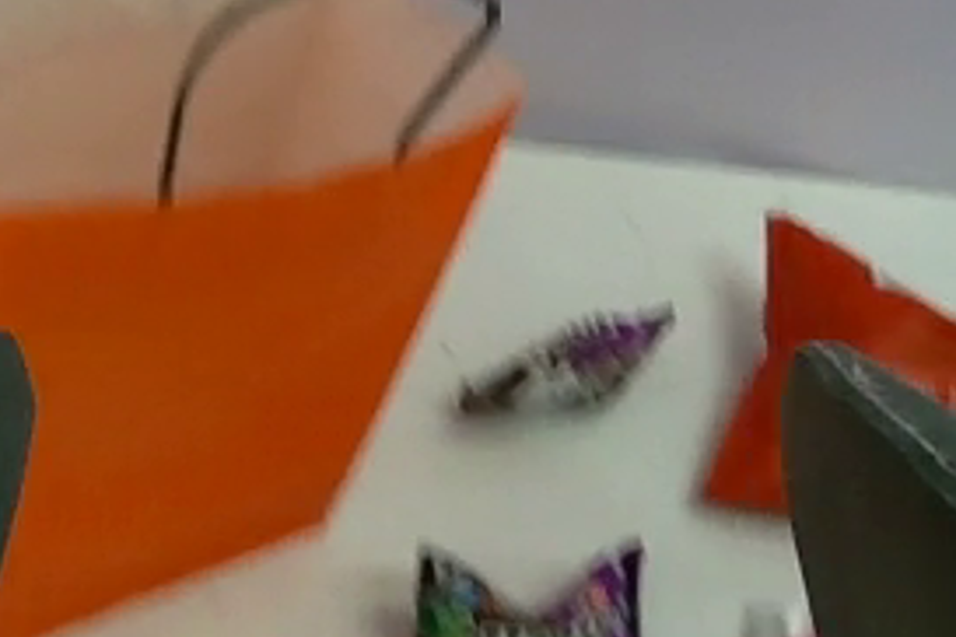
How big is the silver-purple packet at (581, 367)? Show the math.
True size: about 11.7 cm
Opposite edges: (472, 422), (673, 322)
Apparent size = sqrt((673 - 472)^2 + (422 - 322)^2) = 225 px
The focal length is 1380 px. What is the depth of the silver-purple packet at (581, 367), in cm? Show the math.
Distance from the camera = focal length * true size / apparent size = 1380 * 11.7 / 225 = 71.8 cm
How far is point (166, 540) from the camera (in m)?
0.536
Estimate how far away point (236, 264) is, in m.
0.410
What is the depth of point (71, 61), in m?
0.473
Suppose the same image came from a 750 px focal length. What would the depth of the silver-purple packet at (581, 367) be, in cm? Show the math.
Distance from the camera = focal length * true size / apparent size = 750 * 11.7 / 225 = 39.0 cm
